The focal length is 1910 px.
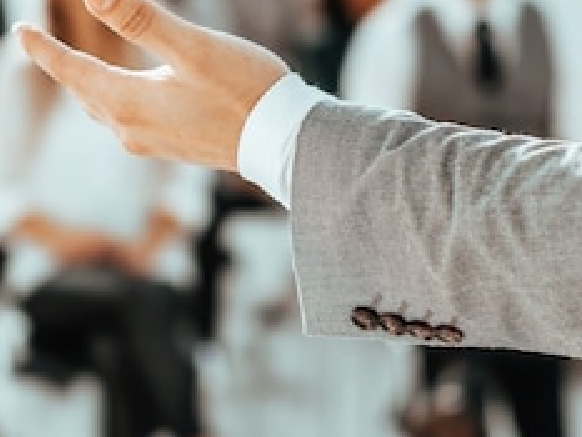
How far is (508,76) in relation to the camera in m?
3.56

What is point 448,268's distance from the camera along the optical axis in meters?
0.89

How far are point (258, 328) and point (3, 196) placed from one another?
4.86ft

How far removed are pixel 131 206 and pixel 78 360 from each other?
34 cm

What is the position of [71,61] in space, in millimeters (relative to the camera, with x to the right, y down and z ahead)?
(-117, -84, 1011)

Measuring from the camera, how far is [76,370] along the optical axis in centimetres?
343

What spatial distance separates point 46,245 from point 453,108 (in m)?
0.79

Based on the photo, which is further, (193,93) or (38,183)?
(38,183)

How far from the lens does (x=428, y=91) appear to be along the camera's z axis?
356 cm

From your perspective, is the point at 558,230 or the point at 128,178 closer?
the point at 558,230

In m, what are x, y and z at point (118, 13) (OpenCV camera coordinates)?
(-0.09, -0.10, 0.96)

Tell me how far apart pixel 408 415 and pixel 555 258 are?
303cm

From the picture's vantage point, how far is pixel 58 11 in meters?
3.55

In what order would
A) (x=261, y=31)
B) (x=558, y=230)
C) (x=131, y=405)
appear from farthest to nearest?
(x=261, y=31) → (x=131, y=405) → (x=558, y=230)

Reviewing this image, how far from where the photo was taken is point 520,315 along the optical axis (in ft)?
2.90

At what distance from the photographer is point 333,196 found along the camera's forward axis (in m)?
0.91

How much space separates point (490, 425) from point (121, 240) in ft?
4.50

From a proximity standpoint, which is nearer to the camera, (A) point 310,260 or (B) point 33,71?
(A) point 310,260

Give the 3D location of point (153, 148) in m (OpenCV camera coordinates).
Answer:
(-0.07, -0.04, 1.01)

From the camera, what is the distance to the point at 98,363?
3.41 meters

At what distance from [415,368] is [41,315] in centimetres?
90

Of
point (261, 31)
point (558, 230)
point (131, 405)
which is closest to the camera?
point (558, 230)

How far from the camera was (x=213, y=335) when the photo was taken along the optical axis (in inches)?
186
